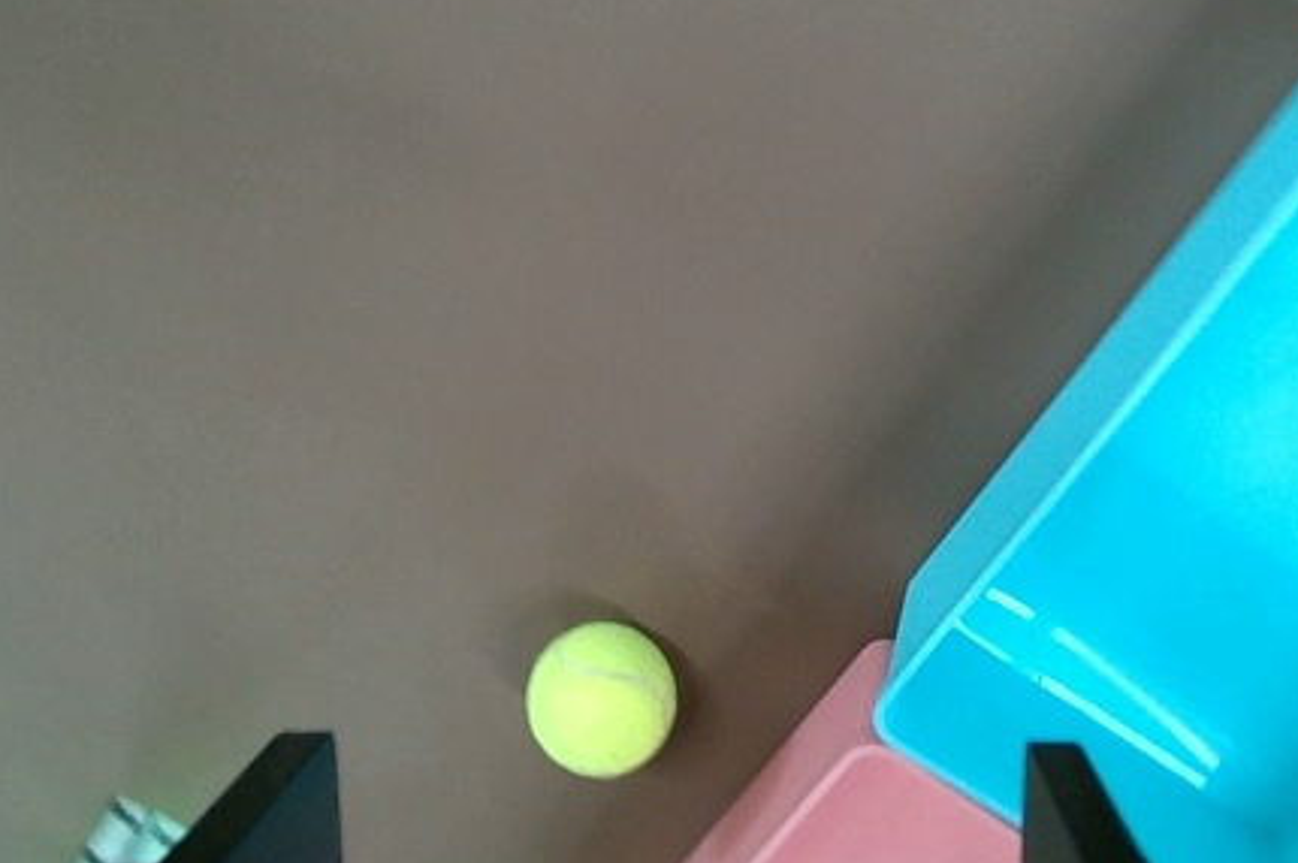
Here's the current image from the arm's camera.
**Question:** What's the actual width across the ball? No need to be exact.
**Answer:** 0.07 m.

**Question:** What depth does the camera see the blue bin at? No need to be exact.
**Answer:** 0.50 m.

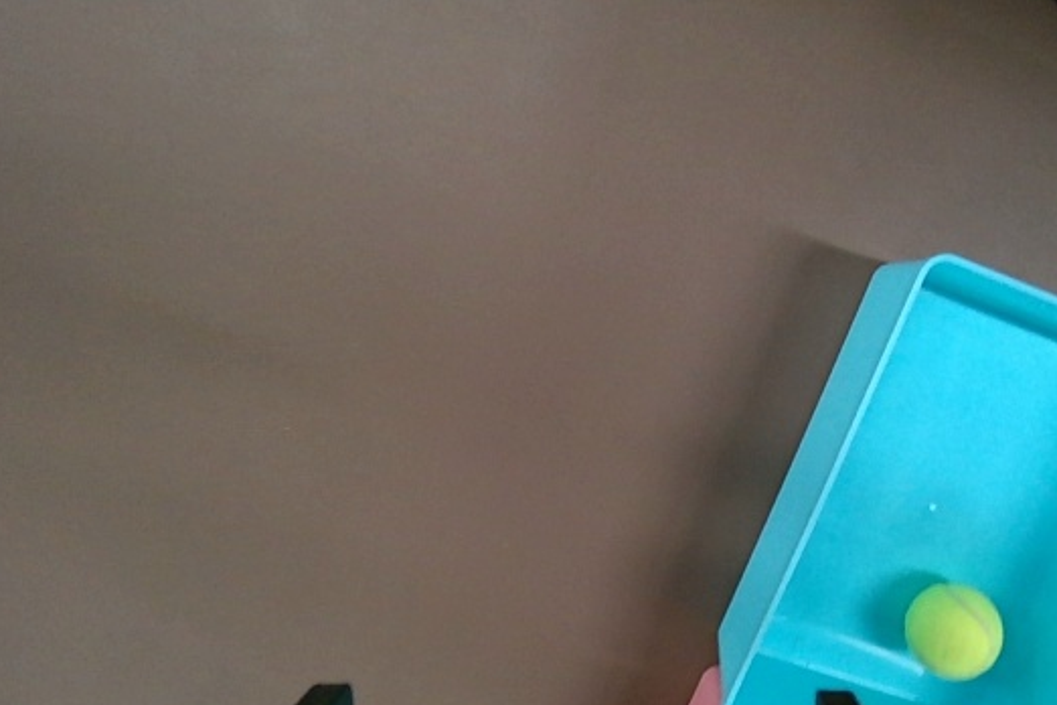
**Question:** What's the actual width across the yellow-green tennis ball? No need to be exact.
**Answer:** 0.06 m.

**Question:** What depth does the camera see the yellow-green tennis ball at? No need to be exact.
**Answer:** 0.53 m.

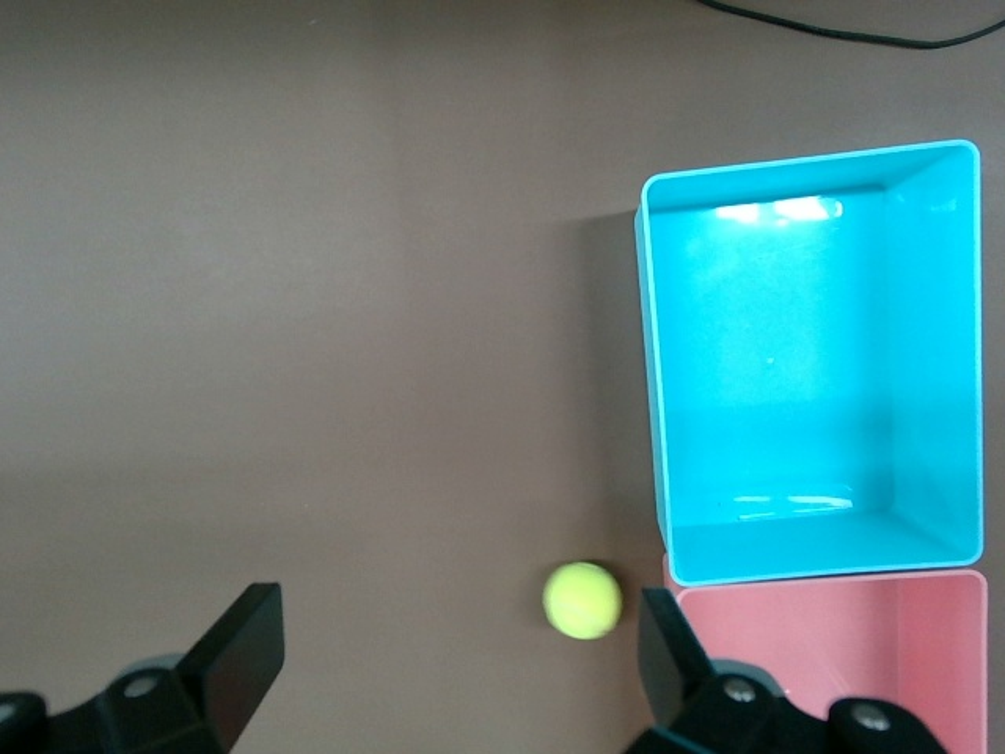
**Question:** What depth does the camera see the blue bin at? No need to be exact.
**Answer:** 0.54 m.

